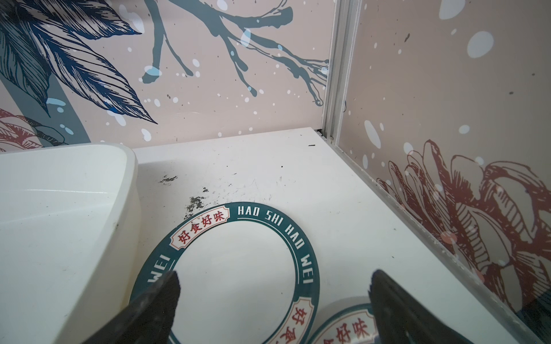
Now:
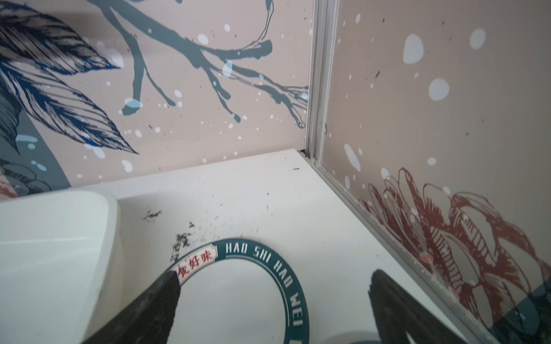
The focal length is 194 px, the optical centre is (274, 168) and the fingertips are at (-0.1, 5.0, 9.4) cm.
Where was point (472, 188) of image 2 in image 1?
[511, 157]
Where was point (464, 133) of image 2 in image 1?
[507, 92]
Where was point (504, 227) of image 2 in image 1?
[547, 198]
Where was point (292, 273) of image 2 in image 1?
[304, 236]
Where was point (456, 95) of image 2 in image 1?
[501, 48]
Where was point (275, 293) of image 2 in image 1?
[286, 254]
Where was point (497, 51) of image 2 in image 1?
out of view
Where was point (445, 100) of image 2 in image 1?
[487, 56]
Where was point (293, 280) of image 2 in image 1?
[305, 243]
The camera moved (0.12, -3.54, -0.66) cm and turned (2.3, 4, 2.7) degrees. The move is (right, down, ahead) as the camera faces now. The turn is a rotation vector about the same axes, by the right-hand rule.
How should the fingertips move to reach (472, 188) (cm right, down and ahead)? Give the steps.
In image 1: (511, 157)
Lens distortion: small
Without the rotation = (511, 157) rotated by (-2.3, -4, -2.7) degrees = (479, 155)
Parallax in y = 155 - 188 = -33 px
Pixels from centre = 155 - 168 = -13 px
Depth = (focal length * move down - pixels from centre * move ahead) / parallax = (194 * (-3.54) - (-13) * (-0.66)) / (-33) = (-686.76 - 8.58) / (-33) = -695.34 / (-33) = 21.1 cm
Right of the camera ≈ 21.6 cm
Down from the camera ≈ 2.0 cm
From the fingertips = (right, down, depth) - fingertips = (21.6, 2.0, 21.1) - (-0.1, 5.0, 9.4) = (21.7, -3.0, 11.7) cm
Would the fingertips close on that exact spot? no
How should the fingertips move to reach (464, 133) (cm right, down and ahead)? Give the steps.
In image 1: (507, 92)
Lens distortion: small
Without the rotation = (507, 92) rotated by (-2.3, -4, -2.7) degrees = (470, 97)
Parallax in y = 97 - 133 = -36 px
Pixels from centre = 97 - 168 = -71 px
Depth = (focal length * move down - pixels from centre * move ahead) / parallax = (194 * (-3.54) - (-71) * (-0.66)) / (-36) = (-686.76 - 46.86) / (-36) = -733.62 / (-36) = 20.4 cm
Right of the camera ≈ 20.1 cm
Down from the camera ≈ -3.5 cm
From the fingertips = (right, down, depth) - fingertips = (20.1, -3.5, 20.4) - (-0.1, 5.0, 9.4) = (20.2, -8.5, 11.0) cm
Would the fingertips close on that exact spot? no
